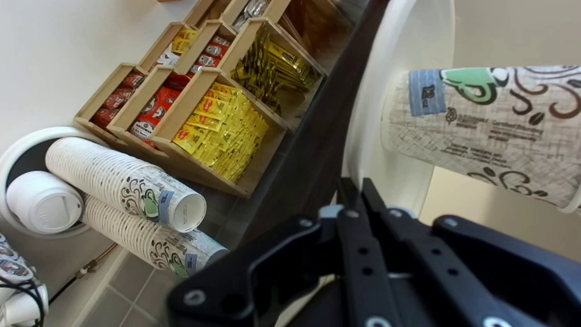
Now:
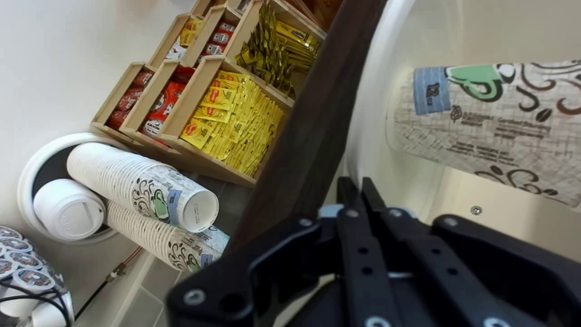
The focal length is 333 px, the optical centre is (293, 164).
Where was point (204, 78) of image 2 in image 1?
[200, 88]
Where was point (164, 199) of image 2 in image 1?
[156, 198]
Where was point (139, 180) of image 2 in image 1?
[129, 178]
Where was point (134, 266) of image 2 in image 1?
[104, 264]
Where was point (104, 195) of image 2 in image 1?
[86, 190]
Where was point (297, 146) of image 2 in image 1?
[304, 161]
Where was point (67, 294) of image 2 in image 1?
[42, 286]
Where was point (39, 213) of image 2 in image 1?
[13, 204]
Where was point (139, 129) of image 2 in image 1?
[128, 129]
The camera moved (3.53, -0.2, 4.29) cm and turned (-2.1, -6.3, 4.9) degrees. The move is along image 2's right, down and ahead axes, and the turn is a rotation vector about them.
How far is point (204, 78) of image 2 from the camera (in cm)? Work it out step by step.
In image 1: (200, 88)
Lens distortion: small
Without the rotation = (200, 88) rotated by (2.1, 6.3, -4.9) degrees = (231, 84)
Disparity in x = 231 - 204 = 27 px
Pixels from centre = 231 - 293 = -62 px
Depth = (focal length × move right - pixels from centre × move ahead) / disparity = (333 × 3.53 - (-62) × 4.29) / 27 = (1175.49 - (-265.98)) / 27 = 1441.47 / 27 = 53.4 cm
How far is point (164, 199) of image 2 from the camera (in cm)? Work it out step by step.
In image 1: (156, 198)
Lens distortion: small
Without the rotation = (156, 198) rotated by (2.1, 6.3, -4.9) degrees = (200, 194)
Disparity in x = 200 - 164 = 36 px
Pixels from centre = 200 - 293 = -93 px
Depth = (focal length × move right - pixels from centre × move ahead) / disparity = (333 × 3.53 - (-93) × 4.29) / 36 = (1175.49 - (-398.97)) / 36 = 1574.46 / 36 = 43.7 cm
